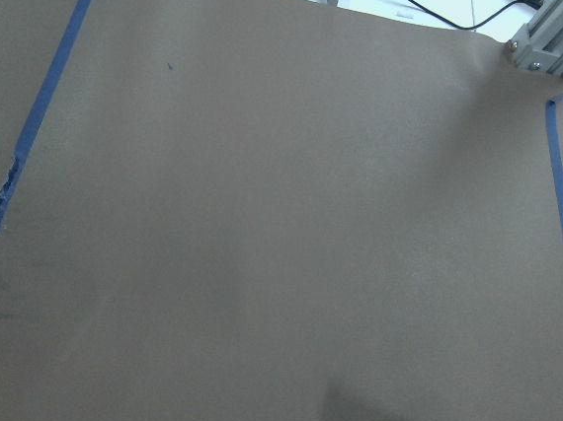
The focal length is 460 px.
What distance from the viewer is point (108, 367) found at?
0.259 meters

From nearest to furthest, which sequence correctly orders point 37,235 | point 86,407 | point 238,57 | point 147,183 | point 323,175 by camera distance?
point 86,407
point 37,235
point 147,183
point 323,175
point 238,57

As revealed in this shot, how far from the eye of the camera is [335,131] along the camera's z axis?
355mm

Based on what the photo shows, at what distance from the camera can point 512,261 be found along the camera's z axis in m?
0.333

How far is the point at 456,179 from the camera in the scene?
0.355 meters

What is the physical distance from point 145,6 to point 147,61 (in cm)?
5.7

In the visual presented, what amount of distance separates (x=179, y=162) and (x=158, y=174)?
0.66 inches

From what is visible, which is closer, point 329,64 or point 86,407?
point 86,407

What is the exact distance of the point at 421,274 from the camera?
316mm

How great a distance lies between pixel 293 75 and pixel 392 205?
131mm

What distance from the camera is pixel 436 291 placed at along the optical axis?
0.313 m

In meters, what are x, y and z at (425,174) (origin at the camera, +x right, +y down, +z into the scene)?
(0.110, -0.028, 0.352)

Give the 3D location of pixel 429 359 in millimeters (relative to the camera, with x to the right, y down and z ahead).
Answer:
(94, 95, 292)

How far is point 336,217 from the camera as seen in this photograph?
32.4cm

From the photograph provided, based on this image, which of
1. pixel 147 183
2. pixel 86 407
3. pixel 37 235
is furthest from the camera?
pixel 147 183

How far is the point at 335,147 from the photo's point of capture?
0.348 m

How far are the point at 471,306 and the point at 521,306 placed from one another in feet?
0.123

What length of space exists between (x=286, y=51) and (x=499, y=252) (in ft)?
0.747

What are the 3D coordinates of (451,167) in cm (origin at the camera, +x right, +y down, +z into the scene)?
(13.3, -3.4, 35.9)

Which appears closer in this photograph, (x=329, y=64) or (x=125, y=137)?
(x=125, y=137)

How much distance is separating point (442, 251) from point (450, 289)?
27 millimetres

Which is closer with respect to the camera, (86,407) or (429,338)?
(86,407)

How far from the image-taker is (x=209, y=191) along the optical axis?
316mm
